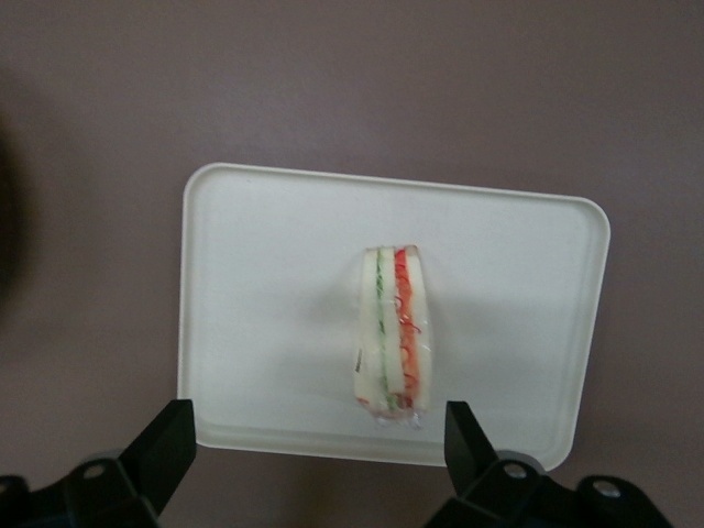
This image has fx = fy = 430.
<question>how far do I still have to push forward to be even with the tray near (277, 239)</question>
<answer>23.4 centimetres.</answer>
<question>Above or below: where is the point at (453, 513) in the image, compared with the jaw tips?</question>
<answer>Below.</answer>
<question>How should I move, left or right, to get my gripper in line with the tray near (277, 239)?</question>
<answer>Left.</answer>
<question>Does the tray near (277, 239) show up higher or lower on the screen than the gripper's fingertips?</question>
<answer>Higher.</answer>
